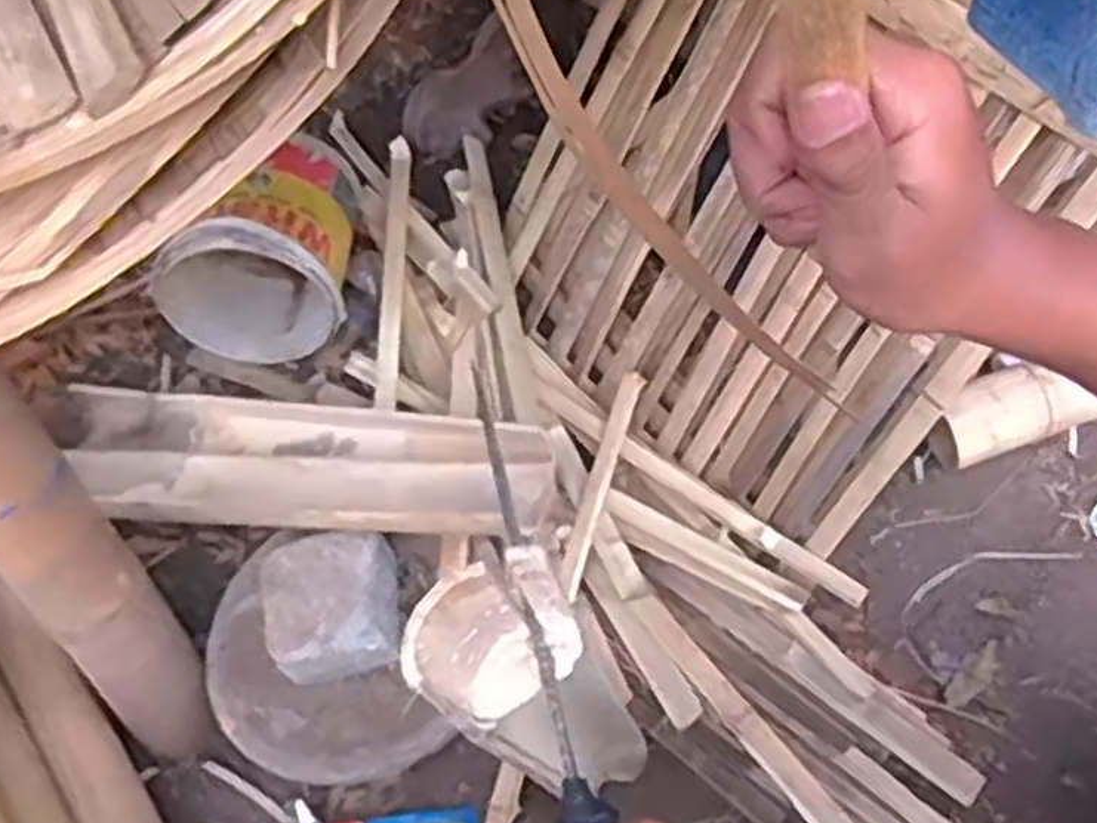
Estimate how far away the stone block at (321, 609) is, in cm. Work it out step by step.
Edges: (329, 532), (329, 682)
Actual size ≈ 12.6 cm
Size in the image = 682 − 532 = 150 px
Focal length ≈ 1070 px
Distance = focal length × actual size ÷ size in the image = 1070 × 12.6 ÷ 150 = 89.9 cm
